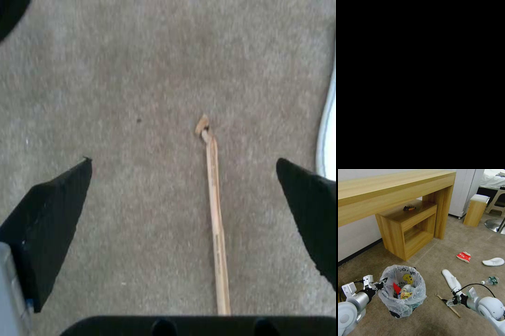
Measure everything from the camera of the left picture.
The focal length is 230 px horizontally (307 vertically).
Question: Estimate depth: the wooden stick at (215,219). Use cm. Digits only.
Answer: 29.6

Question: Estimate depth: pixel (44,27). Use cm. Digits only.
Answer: 40.1

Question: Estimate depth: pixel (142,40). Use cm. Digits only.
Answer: 38.6

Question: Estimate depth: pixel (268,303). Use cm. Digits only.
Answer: 28.3

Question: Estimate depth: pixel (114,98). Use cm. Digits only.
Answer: 36.2

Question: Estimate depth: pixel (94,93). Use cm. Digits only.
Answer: 36.6

